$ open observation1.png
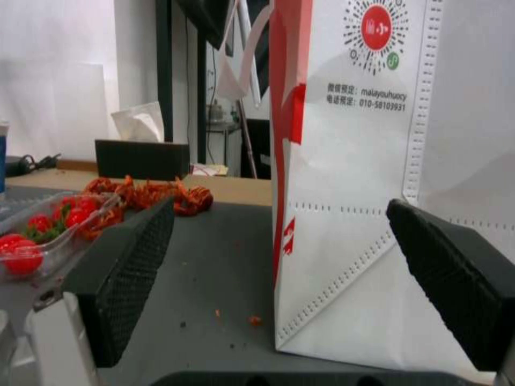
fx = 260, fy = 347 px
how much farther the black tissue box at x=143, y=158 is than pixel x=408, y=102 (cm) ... 53.0
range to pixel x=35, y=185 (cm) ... 60.0
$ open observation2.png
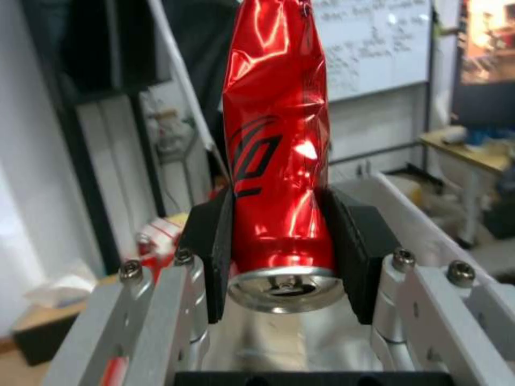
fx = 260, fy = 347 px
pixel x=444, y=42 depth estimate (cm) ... 225.5
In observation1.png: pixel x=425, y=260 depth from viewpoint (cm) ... 9.6
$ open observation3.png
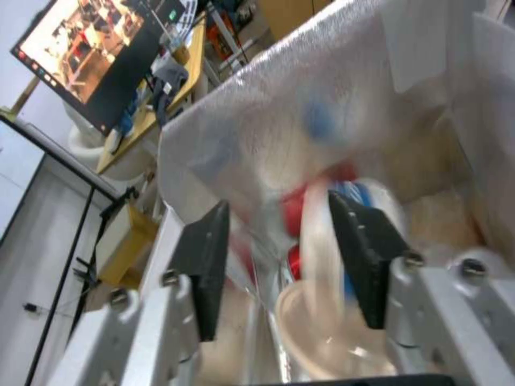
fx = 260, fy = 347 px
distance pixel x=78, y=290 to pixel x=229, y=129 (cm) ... 258.5
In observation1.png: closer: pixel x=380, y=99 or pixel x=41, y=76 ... pixel x=380, y=99
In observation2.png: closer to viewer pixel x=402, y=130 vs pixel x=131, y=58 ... pixel x=131, y=58
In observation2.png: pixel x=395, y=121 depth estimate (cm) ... 265.0
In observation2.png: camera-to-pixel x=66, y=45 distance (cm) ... 64.9
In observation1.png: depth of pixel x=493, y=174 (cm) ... 17.7
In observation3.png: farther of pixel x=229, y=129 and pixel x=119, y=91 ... pixel x=119, y=91
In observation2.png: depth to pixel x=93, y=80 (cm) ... 73.5
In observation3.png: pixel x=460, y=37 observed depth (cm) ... 21.3
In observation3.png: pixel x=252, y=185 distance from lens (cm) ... 34.7
